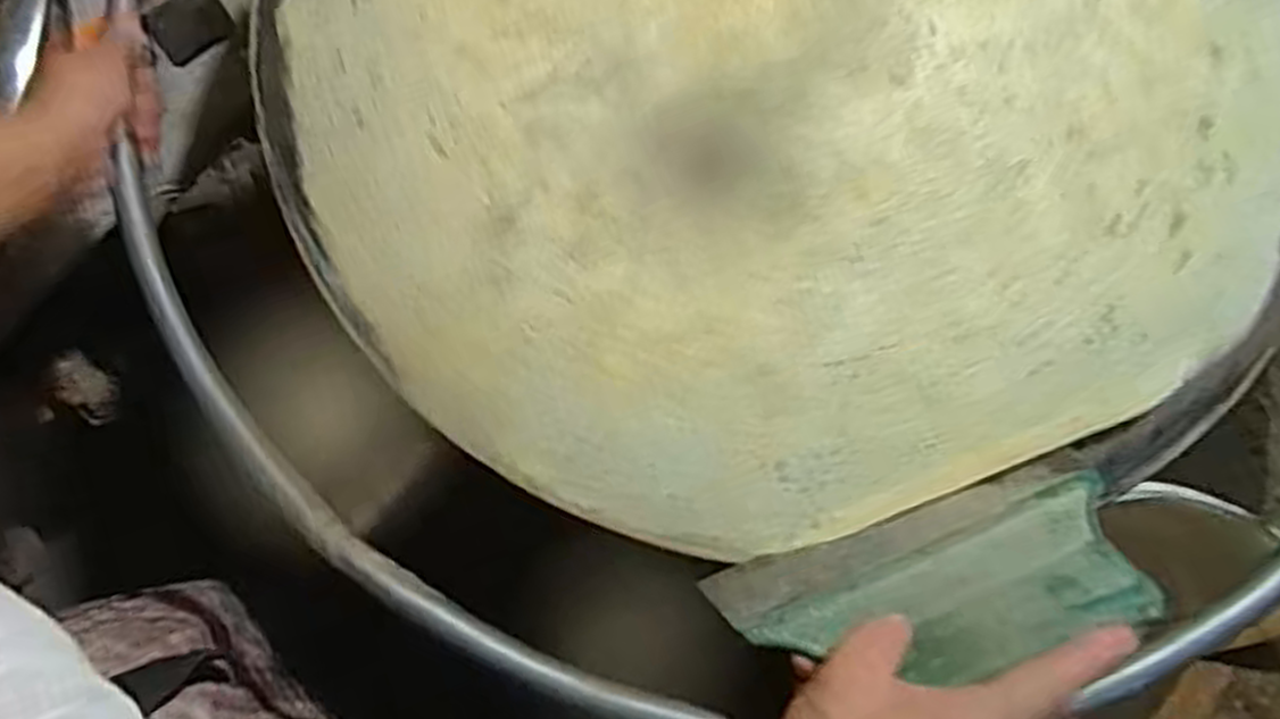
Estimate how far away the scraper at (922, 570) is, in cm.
41.3
